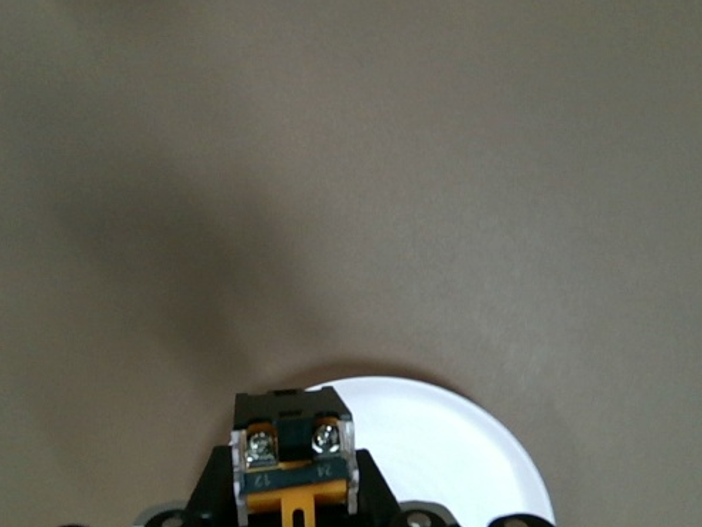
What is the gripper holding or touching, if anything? a small electrical part with screw terminals
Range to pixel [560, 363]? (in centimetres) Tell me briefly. That's 28.9 centimeters.
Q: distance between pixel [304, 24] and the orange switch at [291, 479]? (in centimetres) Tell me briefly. The distance is about 22.4 centimeters.
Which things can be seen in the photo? electrical part, round plate, black gripper, plain surface
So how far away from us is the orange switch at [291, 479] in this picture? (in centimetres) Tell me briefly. Estimated at 12.5 centimeters.
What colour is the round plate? The round plate is white.
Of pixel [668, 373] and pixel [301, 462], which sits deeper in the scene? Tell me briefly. Pixel [668, 373] is the more distant one.
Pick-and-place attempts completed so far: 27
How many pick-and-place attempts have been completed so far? 27 pick-and-place attempts have been completed so far.
